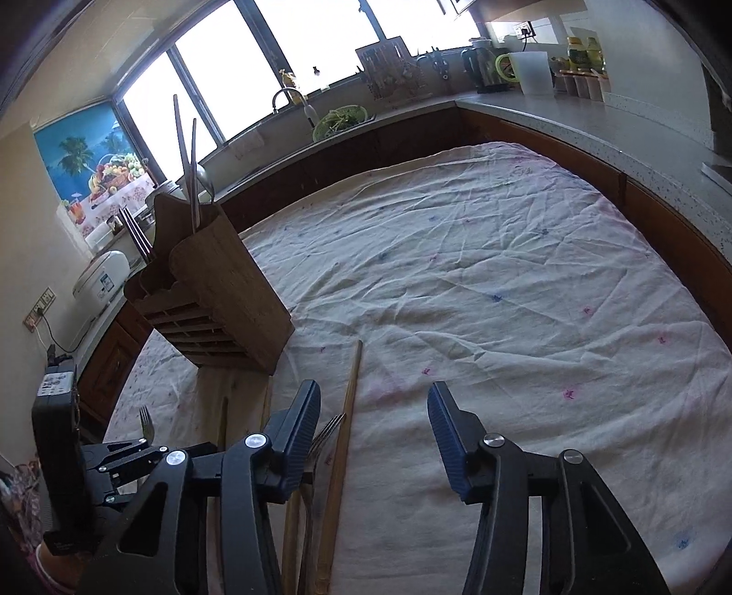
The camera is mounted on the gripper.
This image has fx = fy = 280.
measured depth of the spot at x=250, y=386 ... 24.0 cm.
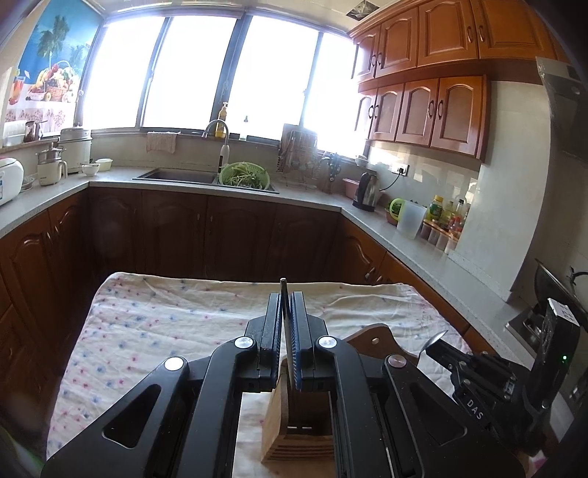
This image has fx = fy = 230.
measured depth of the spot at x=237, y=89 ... 146.7 cm.
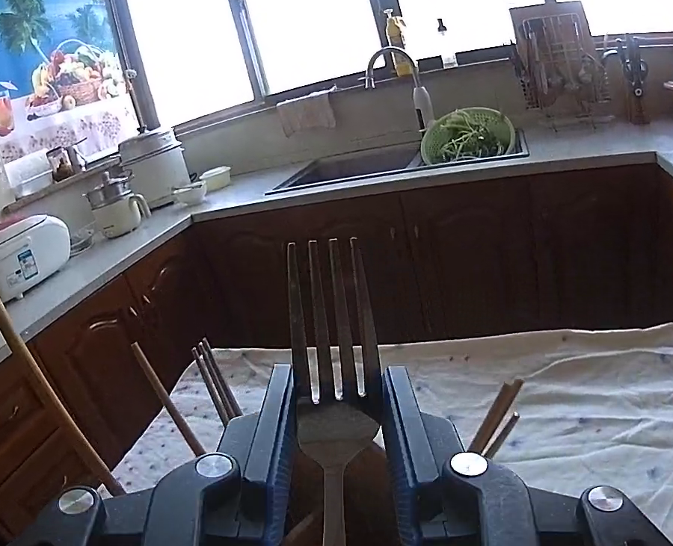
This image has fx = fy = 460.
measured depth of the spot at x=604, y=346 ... 45.4 cm.
